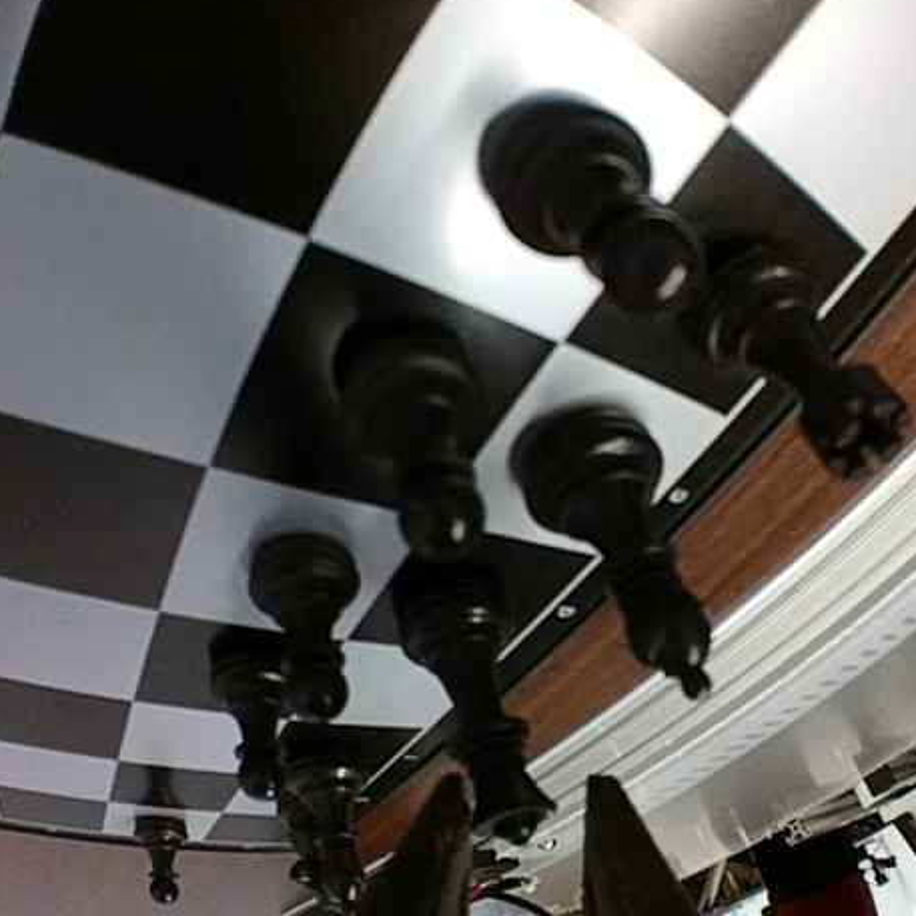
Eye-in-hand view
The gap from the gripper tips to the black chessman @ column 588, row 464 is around fifty-three millimetres.
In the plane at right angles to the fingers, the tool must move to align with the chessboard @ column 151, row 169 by thirty-four millimetres left and eighty-nine millimetres up.
